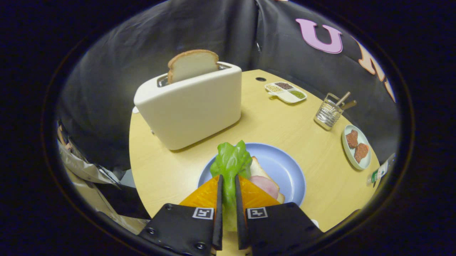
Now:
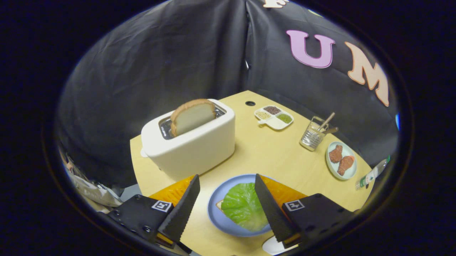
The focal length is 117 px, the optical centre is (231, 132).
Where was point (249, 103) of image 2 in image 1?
[260, 79]
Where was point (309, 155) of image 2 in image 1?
[324, 134]
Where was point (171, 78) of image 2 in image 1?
hidden
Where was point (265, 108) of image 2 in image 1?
[276, 84]
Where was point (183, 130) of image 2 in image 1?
[180, 78]
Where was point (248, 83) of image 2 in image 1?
[259, 64]
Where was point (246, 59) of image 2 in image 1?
[257, 41]
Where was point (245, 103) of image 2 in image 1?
[256, 78]
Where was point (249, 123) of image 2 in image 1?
[258, 94]
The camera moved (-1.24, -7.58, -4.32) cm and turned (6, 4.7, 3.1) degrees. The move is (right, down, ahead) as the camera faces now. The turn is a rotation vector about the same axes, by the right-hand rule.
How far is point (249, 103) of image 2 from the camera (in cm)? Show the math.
Same point in image 1: (260, 79)
Lens distortion: too large to triangulate
Depth by eye ≈ 62.8 cm
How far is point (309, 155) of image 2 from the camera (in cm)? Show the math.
Same point in image 1: (324, 134)
Lens distortion: too large to triangulate
Depth by eye ≈ 35.3 cm
